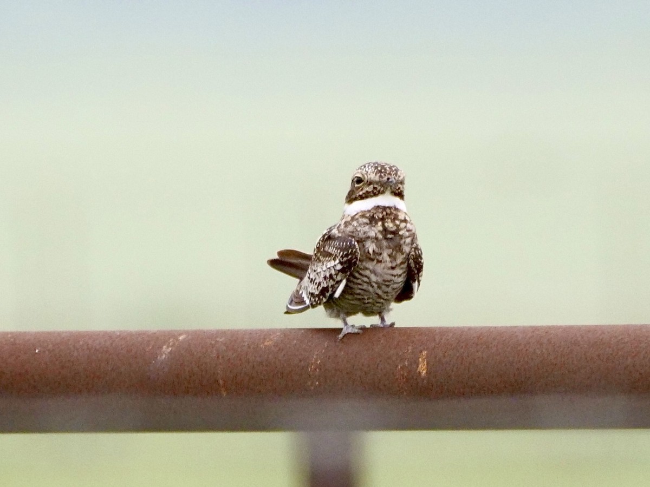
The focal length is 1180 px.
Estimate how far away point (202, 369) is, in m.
0.74
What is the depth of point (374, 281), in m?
1.02
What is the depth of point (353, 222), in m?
1.03
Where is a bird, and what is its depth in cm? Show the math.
Pixel: (359, 254)
Edge pixels: (325, 312), (403, 173)
Size in the image = sqrt((403 - 325)^2 + (312 - 173)^2) = 159 px
True size ≈ 14.0 cm
Depth = focal length * true size / size in the image = 1180 * 14.0 / 159 = 103.9 cm
